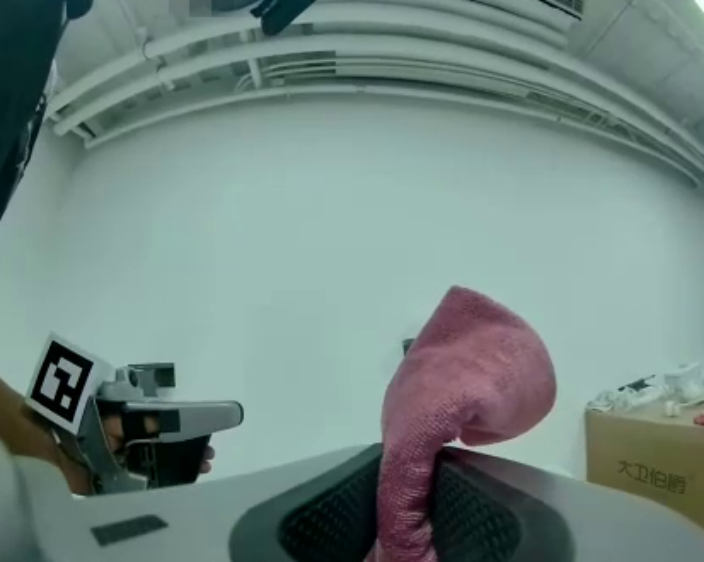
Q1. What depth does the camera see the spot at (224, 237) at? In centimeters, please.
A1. ~110.1 centimeters

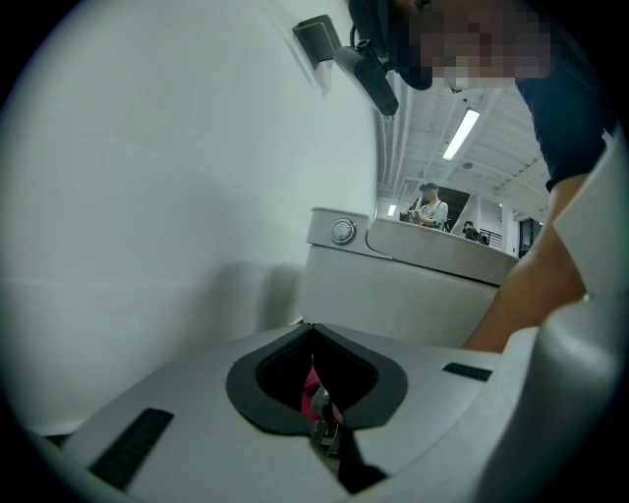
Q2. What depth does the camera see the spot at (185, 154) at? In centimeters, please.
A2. ~13.5 centimeters

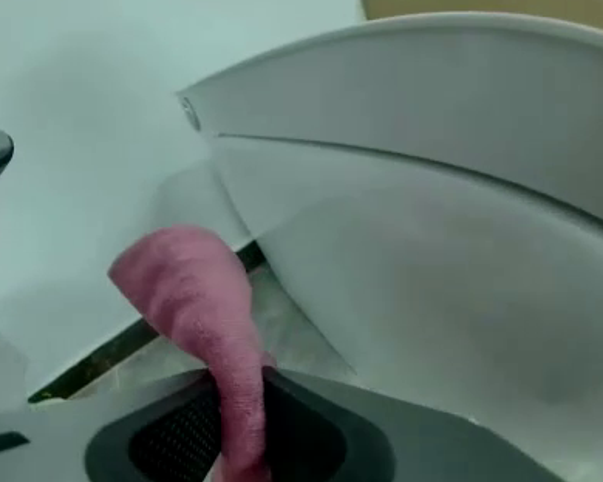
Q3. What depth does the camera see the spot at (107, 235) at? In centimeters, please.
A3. ~37.6 centimeters

